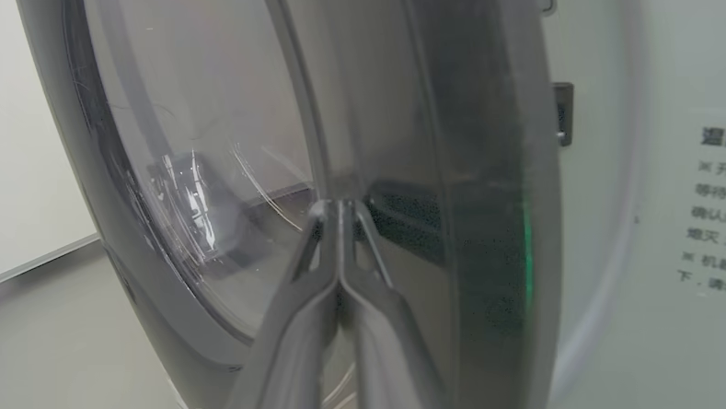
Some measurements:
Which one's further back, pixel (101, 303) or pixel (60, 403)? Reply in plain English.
Of pixel (101, 303) and pixel (60, 403), the more distant from the viewpoint is pixel (101, 303).
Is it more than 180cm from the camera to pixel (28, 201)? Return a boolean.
false
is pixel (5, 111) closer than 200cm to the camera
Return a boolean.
true
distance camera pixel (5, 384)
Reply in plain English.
Pixel (5, 384) sits 73.9cm from the camera.
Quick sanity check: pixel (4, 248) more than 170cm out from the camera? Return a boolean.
false
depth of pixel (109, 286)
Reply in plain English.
The distance between the lens and pixel (109, 286) is 100.9cm.
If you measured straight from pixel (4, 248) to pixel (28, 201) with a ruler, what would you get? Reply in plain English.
From pixel (4, 248) to pixel (28, 201) it is 13.4cm.
